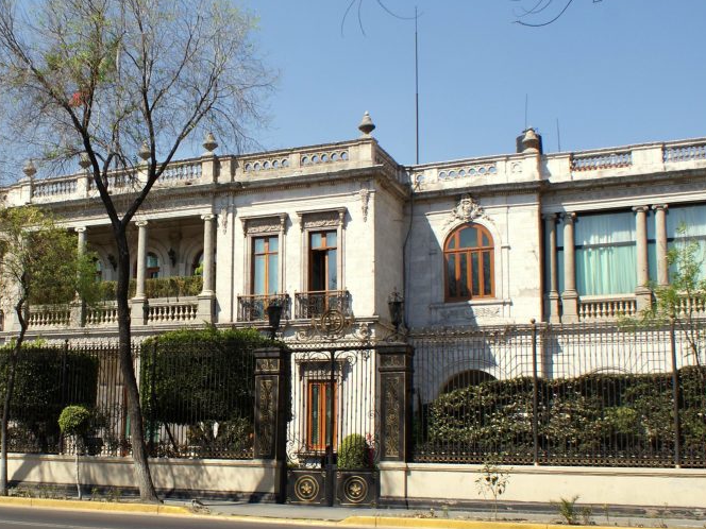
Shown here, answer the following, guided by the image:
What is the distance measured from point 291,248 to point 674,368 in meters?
16.3

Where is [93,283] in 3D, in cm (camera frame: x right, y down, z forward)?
(-678, 48, 2336)

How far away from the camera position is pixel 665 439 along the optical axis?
55.6 feet

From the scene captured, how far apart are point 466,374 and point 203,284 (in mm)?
9709

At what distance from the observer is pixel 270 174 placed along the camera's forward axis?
31.6 metres

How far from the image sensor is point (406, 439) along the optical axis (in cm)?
1775

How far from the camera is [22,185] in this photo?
115 ft

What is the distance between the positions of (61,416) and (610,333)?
472 inches

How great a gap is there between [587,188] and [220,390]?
650 inches

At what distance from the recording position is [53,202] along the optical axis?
34191 mm

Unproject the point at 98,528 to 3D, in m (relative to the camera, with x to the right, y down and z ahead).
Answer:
(-3.77, 3.92, 13.20)

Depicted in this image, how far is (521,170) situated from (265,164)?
875cm

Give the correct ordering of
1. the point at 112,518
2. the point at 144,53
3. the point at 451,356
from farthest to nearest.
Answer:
the point at 451,356 > the point at 144,53 > the point at 112,518

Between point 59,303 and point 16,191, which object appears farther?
point 16,191

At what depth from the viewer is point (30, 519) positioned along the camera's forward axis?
14266mm

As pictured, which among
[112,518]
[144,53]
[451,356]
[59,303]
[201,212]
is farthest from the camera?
[201,212]

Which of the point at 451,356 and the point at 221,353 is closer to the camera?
the point at 221,353

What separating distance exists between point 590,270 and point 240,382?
15.8 metres

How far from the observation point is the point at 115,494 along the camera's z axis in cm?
1939

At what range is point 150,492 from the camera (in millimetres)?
17691

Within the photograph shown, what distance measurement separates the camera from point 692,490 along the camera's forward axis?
1638 centimetres

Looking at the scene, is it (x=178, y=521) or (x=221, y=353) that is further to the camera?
(x=221, y=353)

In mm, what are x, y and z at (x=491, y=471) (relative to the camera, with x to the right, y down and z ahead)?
(2486, 3724, 16599)
